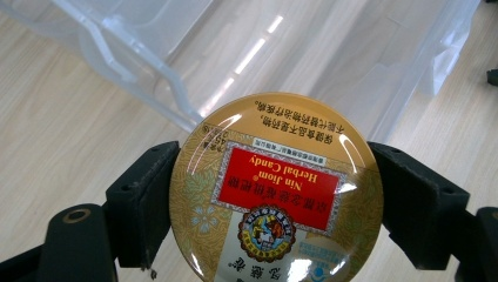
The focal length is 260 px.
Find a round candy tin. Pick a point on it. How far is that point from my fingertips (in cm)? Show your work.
Where the fingertips would meet: pixel (270, 158), depth ≈ 11.4 cm
Round candy tin: pixel (275, 196), depth ≈ 7.9 cm
Forward = object depth - fingertip depth = 7.9 - 11.4 = -3.5 cm
Right of the fingertips ≈ -0.1 cm
Down from the fingertips ≈ 1.0 cm
Distance = √(forward² + right² + down²) = √((-3.5)² + (-0.1)² + 1.0²) = 3.6 cm
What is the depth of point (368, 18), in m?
0.270
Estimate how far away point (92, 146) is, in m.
0.239
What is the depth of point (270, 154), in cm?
8.1
